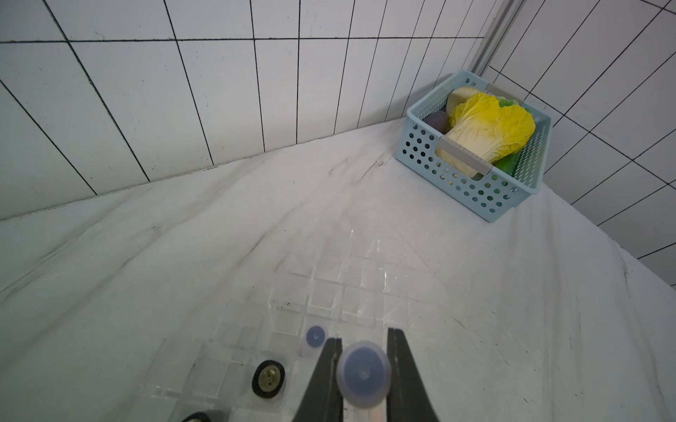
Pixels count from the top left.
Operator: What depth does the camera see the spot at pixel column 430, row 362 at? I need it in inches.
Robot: About 9.3 in.
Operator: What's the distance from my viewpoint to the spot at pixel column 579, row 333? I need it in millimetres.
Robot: Roughly 297 mm.
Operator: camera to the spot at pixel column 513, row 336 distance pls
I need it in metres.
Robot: 0.274 m from the camera.
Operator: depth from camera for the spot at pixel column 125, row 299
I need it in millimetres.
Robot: 209 mm.
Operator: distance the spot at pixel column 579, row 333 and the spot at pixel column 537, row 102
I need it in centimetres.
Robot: Straight line: 43.9 cm.
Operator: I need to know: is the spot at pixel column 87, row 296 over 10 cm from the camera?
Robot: yes
